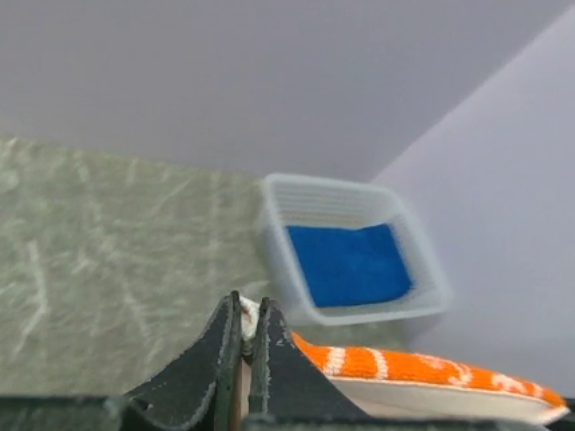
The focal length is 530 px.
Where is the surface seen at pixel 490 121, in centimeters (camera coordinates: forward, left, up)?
(91.9, -35.0, 16.2)

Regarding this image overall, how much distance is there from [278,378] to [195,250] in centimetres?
73.3

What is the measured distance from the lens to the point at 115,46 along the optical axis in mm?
658

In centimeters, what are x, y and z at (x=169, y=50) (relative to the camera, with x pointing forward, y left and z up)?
(68.7, 15.3, 21.3)

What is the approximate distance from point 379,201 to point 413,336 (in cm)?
26.8

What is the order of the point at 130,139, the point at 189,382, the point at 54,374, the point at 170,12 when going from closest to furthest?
the point at 189,382, the point at 54,374, the point at 170,12, the point at 130,139

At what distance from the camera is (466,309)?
920 mm

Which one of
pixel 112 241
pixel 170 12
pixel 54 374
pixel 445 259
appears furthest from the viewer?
pixel 445 259

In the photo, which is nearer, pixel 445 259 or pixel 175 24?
pixel 175 24

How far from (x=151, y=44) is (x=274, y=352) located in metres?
0.645

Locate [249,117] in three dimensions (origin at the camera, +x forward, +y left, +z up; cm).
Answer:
(84.2, 6.1, 15.5)

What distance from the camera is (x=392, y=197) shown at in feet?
3.381

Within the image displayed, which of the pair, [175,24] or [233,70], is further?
[233,70]

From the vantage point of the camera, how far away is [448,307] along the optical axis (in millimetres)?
943

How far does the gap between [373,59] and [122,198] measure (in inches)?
17.00

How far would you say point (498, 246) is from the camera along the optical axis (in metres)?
0.887

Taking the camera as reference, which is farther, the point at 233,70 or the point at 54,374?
the point at 233,70

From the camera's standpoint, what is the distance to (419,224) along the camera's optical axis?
3.323 feet

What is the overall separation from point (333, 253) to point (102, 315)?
424 millimetres

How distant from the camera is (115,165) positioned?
805mm

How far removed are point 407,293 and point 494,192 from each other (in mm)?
238

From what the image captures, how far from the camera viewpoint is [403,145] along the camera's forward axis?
1.039 meters

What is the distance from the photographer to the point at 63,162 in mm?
752
